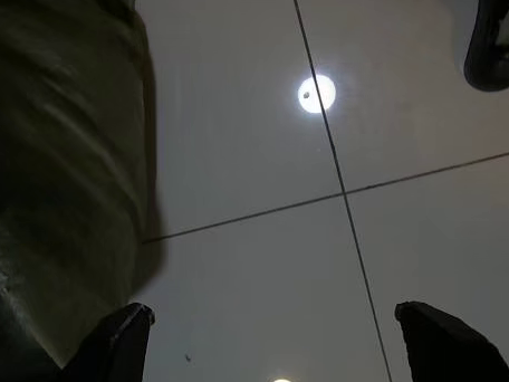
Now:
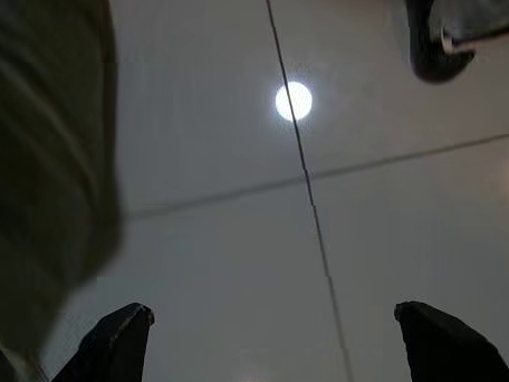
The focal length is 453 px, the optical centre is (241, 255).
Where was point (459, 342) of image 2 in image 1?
on the gripper
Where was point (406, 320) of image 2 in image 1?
on the gripper
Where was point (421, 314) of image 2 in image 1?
on the gripper
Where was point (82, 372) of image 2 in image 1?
on the gripper
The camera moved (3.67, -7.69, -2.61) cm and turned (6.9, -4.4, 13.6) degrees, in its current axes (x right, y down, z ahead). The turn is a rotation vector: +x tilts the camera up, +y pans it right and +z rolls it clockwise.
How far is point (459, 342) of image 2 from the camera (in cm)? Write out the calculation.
In image 1: it moves with the camera, so can't triangulate
Depth ~ 8.7 cm
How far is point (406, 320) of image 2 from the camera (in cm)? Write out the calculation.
In image 1: it moves with the camera, so can't triangulate
Depth ~ 11.2 cm
